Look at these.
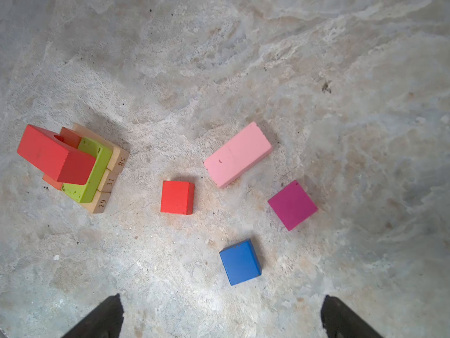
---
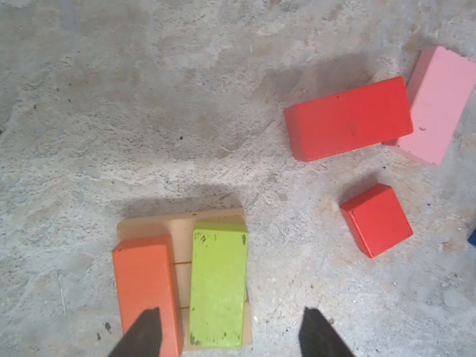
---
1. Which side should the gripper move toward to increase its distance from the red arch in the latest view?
left
